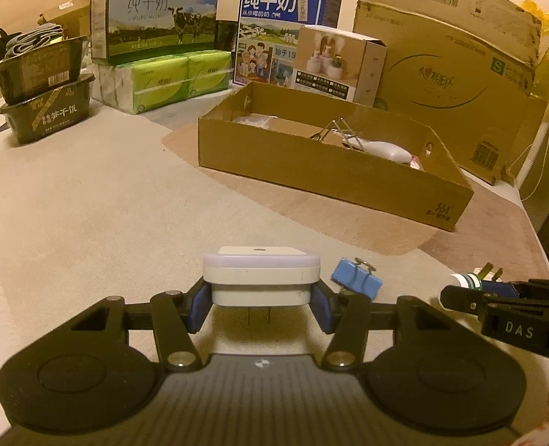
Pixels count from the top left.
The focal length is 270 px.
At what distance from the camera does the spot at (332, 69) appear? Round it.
41 centimeters
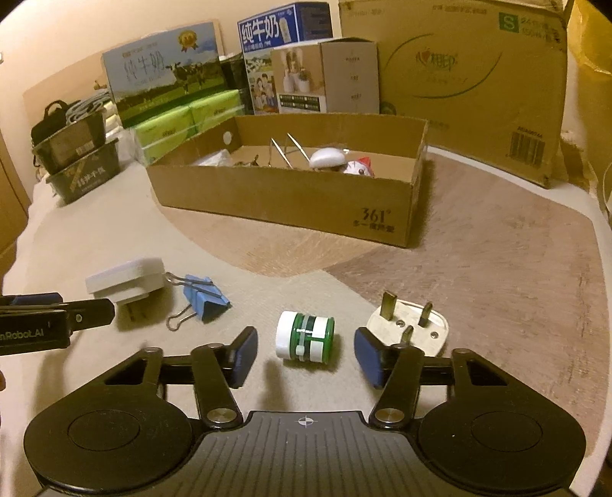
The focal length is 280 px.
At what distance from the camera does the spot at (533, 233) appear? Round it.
24 centimeters
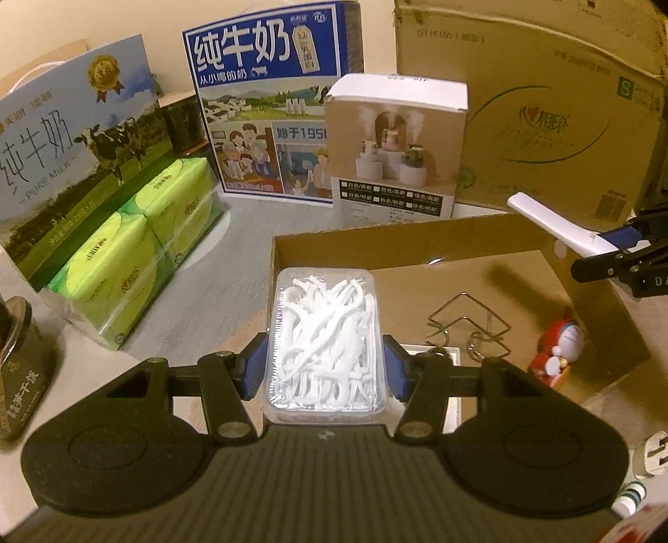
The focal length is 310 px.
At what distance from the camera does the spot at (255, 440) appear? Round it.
6 centimeters
